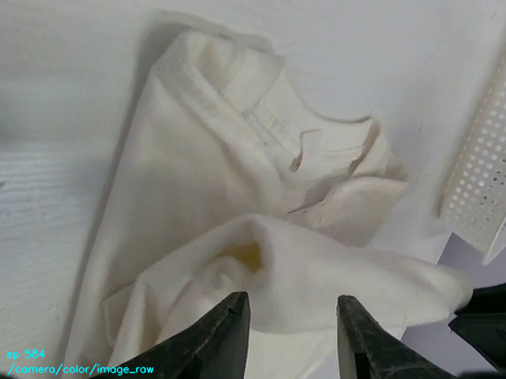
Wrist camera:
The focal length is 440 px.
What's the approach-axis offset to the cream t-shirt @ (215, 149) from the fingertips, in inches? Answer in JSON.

{"estimate_in": 3.6}

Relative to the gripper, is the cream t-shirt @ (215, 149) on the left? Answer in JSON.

{"estimate": true}

